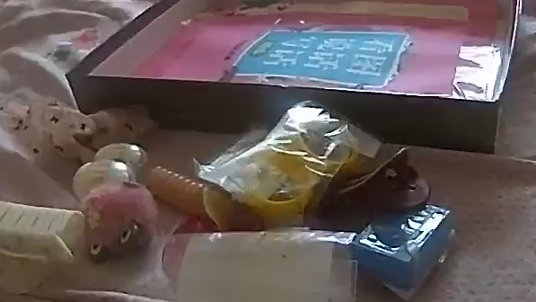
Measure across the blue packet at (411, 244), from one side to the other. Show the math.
Real span ≈ 3.2 cm
Opposite edges: (381, 220), (437, 266)
Apparent span = √((437 - 381)² + (266 - 220)²) = 72 px
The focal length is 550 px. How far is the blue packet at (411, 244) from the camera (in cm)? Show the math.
Depth = focal length × real span / apparent span = 550 × 3.2 / 72 = 24.4 cm
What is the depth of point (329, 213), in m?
0.26
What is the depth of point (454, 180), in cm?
28.6
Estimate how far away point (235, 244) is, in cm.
24.4
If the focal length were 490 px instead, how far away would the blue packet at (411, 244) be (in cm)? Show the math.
Depth = focal length × real span / apparent span = 490 × 3.2 / 72 = 21.8 cm
